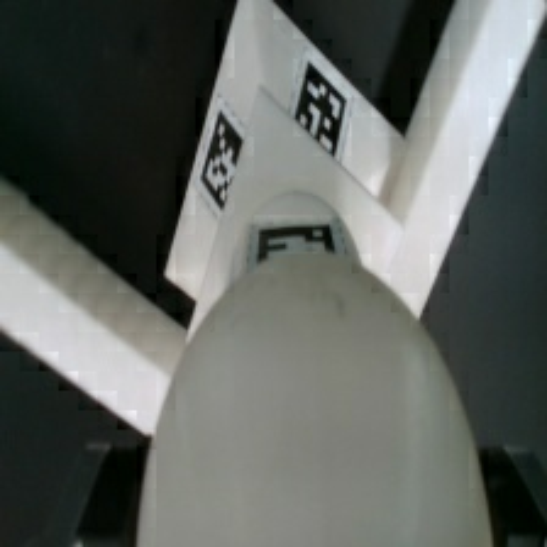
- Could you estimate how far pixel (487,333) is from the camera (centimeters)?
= 21.1
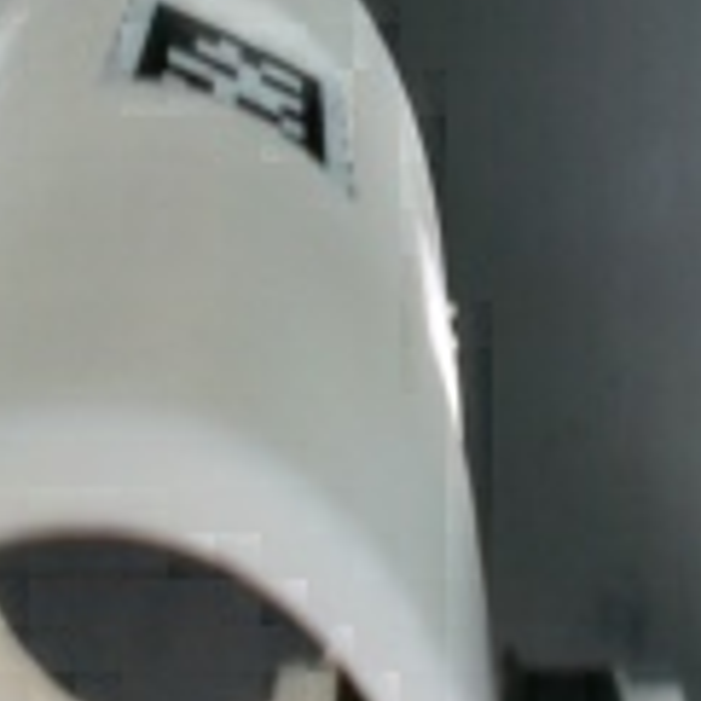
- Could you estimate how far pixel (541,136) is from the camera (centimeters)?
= 20.3
